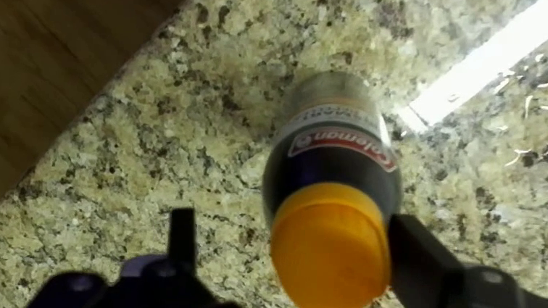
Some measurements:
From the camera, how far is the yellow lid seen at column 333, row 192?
16.0 centimetres.
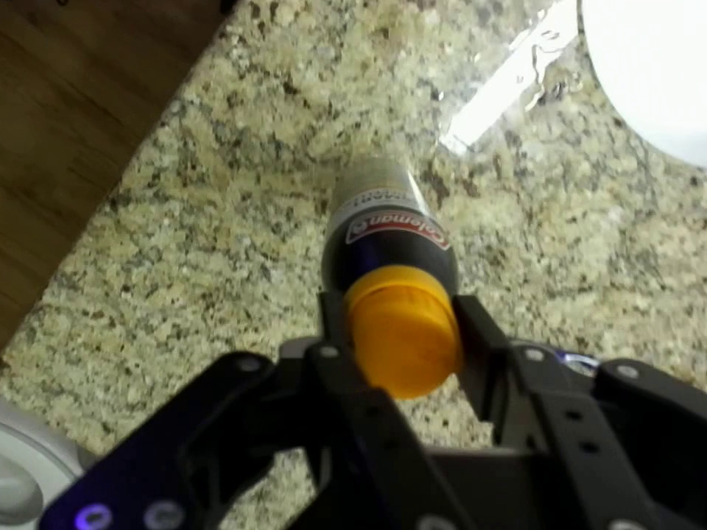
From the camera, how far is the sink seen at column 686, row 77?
39.4 centimetres.
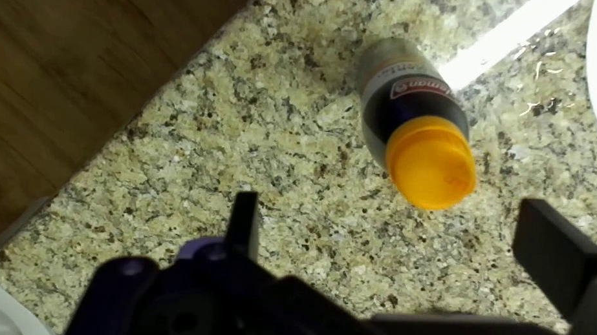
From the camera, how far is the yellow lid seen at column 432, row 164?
20.4 centimetres.
